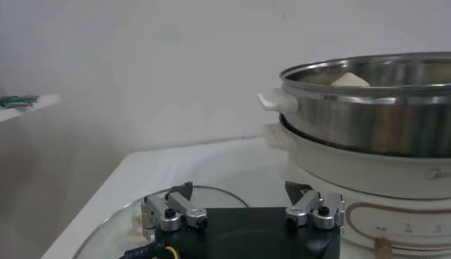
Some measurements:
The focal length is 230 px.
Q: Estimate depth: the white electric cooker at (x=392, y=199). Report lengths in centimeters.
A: It's 25.6 cm away.
